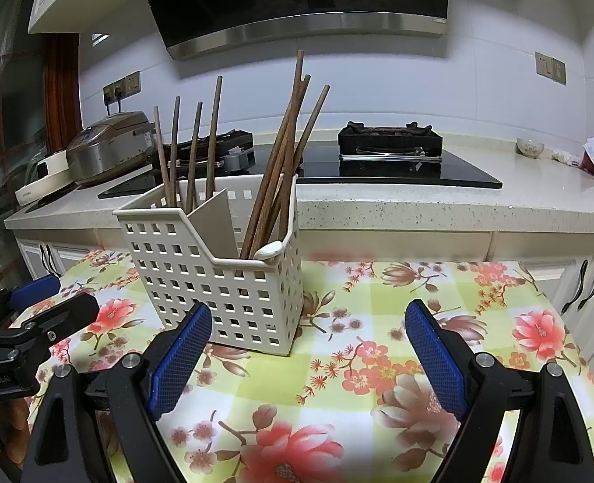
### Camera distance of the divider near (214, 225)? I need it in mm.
231 mm

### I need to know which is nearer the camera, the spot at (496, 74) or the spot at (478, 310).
the spot at (478, 310)

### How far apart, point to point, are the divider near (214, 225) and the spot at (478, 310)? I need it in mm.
296 mm

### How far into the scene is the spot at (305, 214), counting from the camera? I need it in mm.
329 mm

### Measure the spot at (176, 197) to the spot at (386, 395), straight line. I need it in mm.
270 mm

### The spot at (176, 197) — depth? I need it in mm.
258 mm

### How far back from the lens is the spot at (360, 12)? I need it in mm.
541 mm

